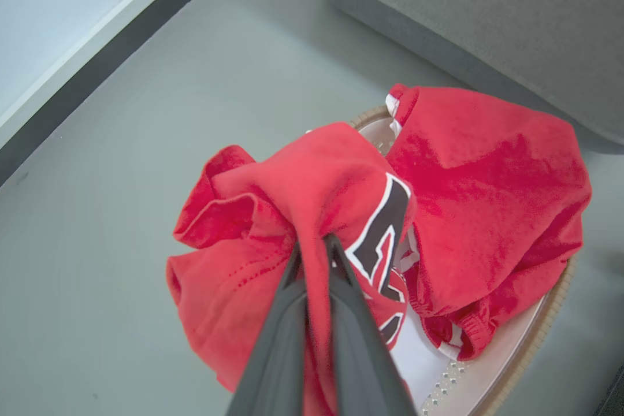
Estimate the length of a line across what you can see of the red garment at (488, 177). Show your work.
True size ≈ 19.2 cm
Opposite edges: (477, 93), (508, 318)
Size in pixels = sqrt((508 - 477)^2 + (318 - 93)^2) = 227 px
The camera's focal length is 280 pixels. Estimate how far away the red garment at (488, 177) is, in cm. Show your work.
Distance from the camera = focal length * true size / size in pixels = 280 * 19.2 / 227 = 23.7 cm
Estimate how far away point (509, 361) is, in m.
0.220
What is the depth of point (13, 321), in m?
0.400
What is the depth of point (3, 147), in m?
0.408
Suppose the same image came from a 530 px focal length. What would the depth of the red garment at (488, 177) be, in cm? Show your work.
Distance from the camera = focal length * true size / size in pixels = 530 * 19.2 / 227 = 44.8 cm
